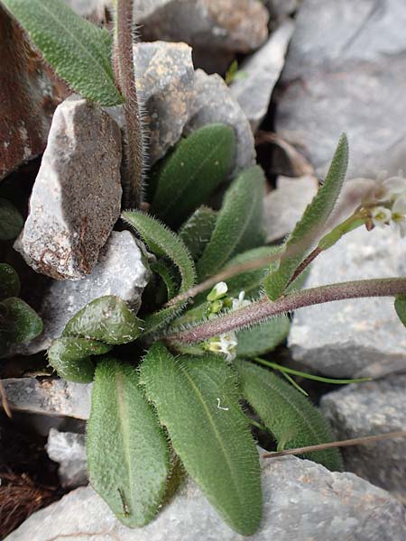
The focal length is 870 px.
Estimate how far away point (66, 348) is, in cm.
13.7
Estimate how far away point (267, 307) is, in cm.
13.6
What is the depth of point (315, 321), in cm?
16.6
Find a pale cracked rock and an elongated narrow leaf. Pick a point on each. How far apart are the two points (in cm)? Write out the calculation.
Pale cracked rock: at (74, 192), depth ≈ 13.9 cm
Elongated narrow leaf: at (207, 430), depth ≈ 13.7 cm
Gap in the image plane ≈ 4.3 cm
Depth gap = 13.9 − 13.7 = 0.2 cm
Total distance = √(gap in the image plane² + depth gap²) = √(4.3² + 0.2²) = 4.3 cm
